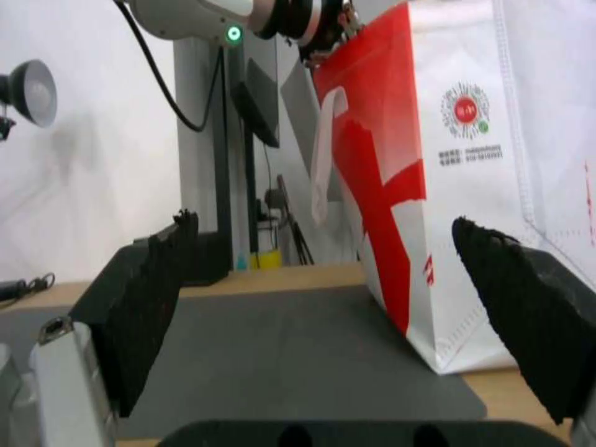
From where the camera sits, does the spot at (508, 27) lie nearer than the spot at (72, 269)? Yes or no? yes
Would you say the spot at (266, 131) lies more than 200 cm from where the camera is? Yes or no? no
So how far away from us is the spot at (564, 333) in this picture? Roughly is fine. 8 cm
